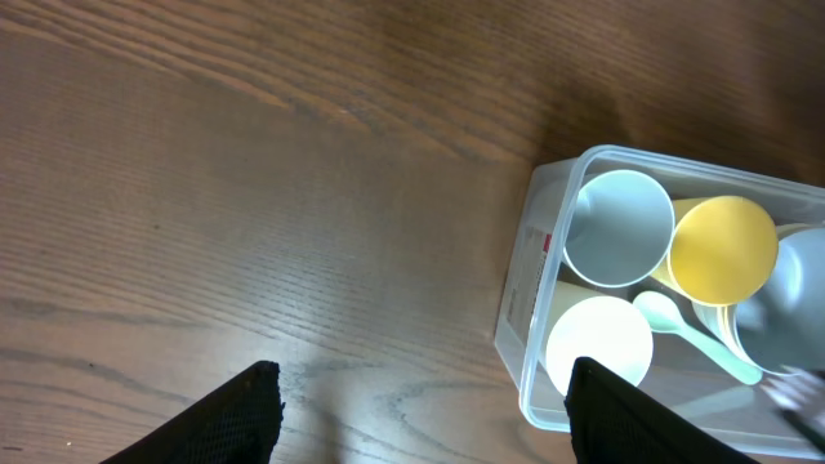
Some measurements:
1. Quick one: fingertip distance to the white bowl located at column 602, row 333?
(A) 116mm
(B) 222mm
B
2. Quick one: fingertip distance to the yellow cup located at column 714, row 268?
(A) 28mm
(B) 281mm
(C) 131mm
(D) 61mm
B
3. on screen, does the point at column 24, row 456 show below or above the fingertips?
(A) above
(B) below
B
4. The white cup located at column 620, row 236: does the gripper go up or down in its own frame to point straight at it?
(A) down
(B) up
A
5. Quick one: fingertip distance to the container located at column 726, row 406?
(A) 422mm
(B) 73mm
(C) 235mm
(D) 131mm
A
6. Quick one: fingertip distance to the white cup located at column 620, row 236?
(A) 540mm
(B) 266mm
B
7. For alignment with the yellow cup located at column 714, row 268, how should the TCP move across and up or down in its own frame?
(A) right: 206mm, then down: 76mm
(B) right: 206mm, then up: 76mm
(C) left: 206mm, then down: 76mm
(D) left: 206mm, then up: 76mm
A
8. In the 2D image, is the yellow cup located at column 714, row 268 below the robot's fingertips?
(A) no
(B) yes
A
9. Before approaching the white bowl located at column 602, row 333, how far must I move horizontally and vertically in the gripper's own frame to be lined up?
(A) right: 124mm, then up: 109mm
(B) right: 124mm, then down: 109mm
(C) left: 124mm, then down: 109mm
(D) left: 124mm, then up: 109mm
B
